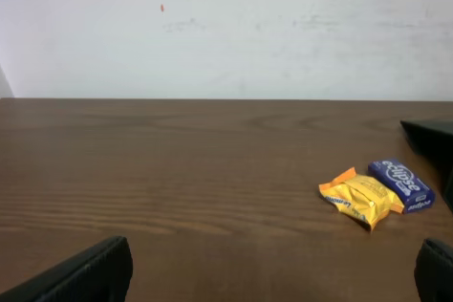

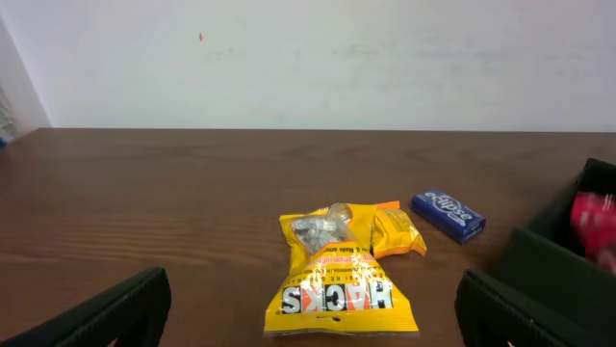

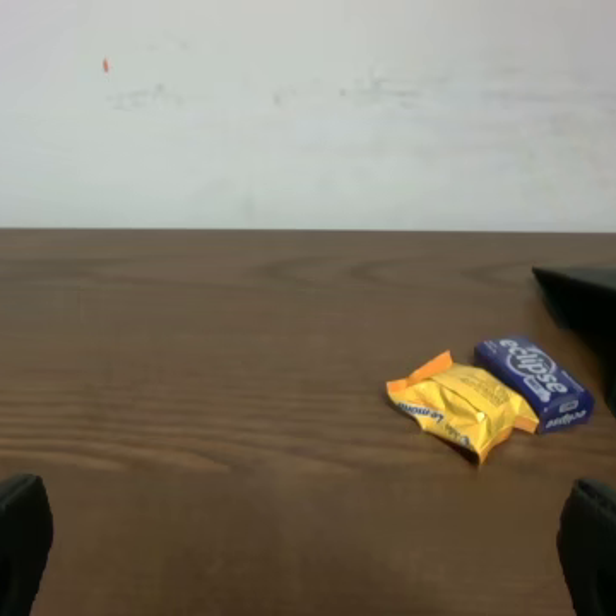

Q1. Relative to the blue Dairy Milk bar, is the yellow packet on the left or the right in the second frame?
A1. Left.

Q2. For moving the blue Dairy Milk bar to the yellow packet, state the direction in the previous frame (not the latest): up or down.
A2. Down.

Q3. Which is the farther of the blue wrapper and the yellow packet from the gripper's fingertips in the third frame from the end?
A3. The blue wrapper.

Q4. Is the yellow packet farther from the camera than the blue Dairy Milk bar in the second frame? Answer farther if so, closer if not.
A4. Closer.

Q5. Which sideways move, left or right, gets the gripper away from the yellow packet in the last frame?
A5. Left.

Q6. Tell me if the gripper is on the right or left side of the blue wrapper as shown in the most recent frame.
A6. Left.

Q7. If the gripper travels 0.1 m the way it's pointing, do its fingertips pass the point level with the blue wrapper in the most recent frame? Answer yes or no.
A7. No.

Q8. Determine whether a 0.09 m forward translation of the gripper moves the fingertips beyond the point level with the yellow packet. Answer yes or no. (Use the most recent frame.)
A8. No.

